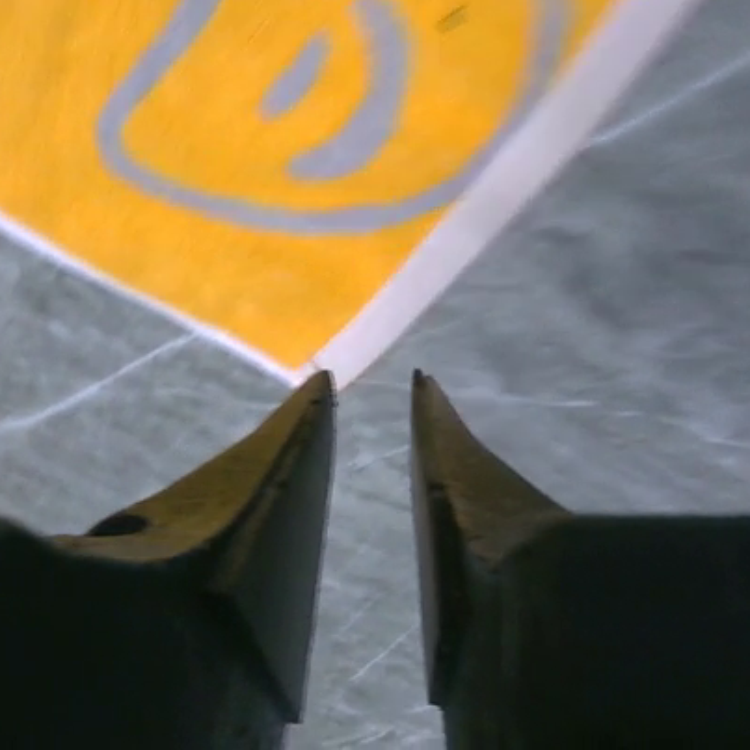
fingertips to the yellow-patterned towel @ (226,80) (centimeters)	10.2
